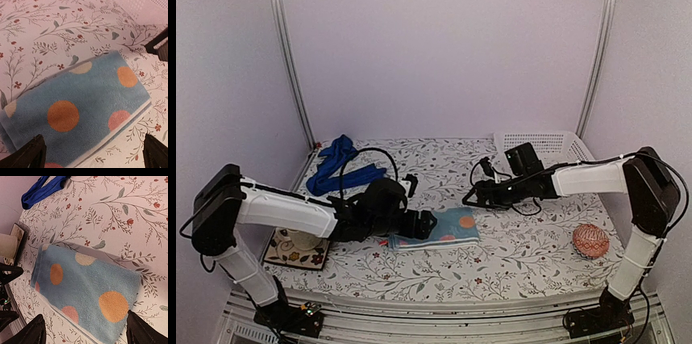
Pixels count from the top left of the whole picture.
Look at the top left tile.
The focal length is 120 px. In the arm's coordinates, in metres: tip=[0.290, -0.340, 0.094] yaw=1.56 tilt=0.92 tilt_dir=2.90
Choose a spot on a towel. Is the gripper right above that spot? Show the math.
Towel: pixel (88, 108)
Spot straight below the gripper: (80, 139)
Gap right in the picture ≈ 0.012 m
Gap up in the picture ≈ 0.046 m
Picture right, in the arm's axes = (cos(yaw), sin(yaw)) = (cos(1.56), sin(1.56)) = (0.011, 1.000)
Picture up, in the arm's axes = (-sin(yaw), cos(yaw)) = (-1.000, 0.011)
Move = gap right × picture right + gap up × picture up = 0.012 × (0.011, 1.000) + 0.046 × (-1.000, 0.011) = (-0.046, 0.013) m
Goal = tip + move = (0.290, -0.340) + (-0.046, 0.013) = (0.244, -0.327) m
Distance to move = √((-0.046)² + 0.013²) = 0.048 m
Lined up (within 0.02 m)? 0.048 ≥ 0.02, so no
